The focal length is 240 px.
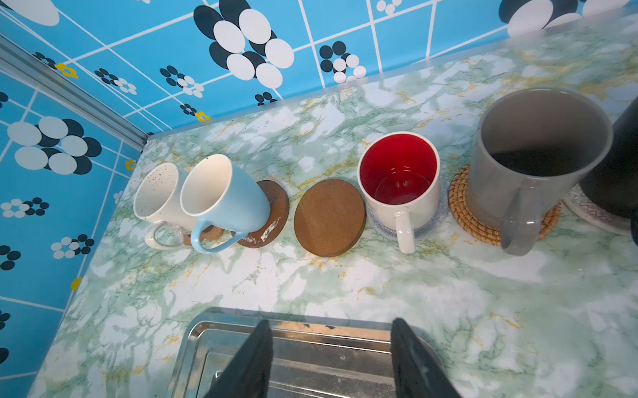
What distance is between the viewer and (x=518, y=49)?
337mm

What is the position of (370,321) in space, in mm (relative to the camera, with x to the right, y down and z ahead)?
(61, 134, 281)

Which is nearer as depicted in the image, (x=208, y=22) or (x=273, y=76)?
(x=208, y=22)

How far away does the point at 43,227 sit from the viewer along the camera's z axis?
56.0 cm

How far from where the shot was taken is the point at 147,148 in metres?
0.666

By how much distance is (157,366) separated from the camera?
0.378m

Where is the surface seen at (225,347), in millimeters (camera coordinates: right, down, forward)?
(-127, 191, 342)

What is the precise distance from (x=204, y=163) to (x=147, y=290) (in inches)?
10.77

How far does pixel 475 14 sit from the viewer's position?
1.167ft

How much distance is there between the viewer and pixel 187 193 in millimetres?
337

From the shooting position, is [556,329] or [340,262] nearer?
[556,329]

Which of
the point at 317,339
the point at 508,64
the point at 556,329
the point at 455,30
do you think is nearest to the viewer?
the point at 556,329

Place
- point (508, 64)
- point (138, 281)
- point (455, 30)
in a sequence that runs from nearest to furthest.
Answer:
point (508, 64) → point (455, 30) → point (138, 281)

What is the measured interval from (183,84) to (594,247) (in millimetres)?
721

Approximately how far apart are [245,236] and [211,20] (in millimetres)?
359

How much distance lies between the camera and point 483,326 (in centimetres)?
23.7

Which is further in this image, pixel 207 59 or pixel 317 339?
pixel 207 59

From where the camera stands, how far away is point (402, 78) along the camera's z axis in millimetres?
403

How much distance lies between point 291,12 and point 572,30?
413mm

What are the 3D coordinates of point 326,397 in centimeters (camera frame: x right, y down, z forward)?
(0.9, 20.5, 27.0)

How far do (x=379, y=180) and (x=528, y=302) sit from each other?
19.4cm

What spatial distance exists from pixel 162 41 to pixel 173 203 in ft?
1.048

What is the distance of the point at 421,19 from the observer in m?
0.373
